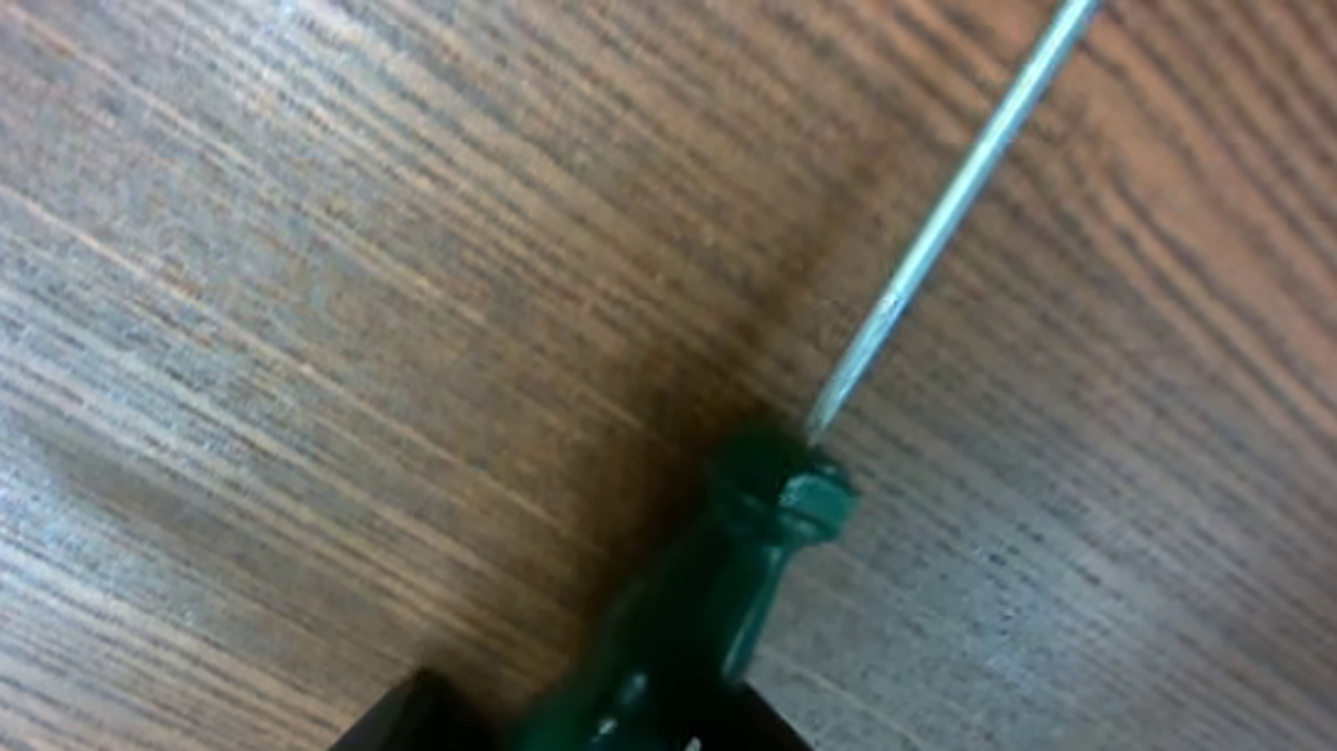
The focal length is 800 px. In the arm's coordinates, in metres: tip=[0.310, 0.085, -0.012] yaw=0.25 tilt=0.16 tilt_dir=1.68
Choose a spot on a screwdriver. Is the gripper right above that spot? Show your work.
Screwdriver: pixel (666, 651)
Spot straight below the gripper: (572, 714)
Gap right in the image ≈ 0.010 m
Gap up in the image ≈ 0.013 m
Image right, in the arm's axes = (cos(yaw), sin(yaw)) = (cos(0.25), sin(0.25)) = (0.969, 0.247)
Image up, in the arm's axes = (-sin(yaw), cos(yaw)) = (-0.247, 0.969)
Move = gap right × image right + gap up × image up = 0.010 × (0.969, 0.247) + 0.013 × (-0.247, 0.969) = (0.006, 0.015) m
Target = tip + move = (0.310, 0.085) + (0.006, 0.015) = (0.316, 0.100) m
Length of the move = √(0.006² + 0.015²) = 0.016 m
Lined up (within 0.02 m)? 0.016 < 0.02, so yes
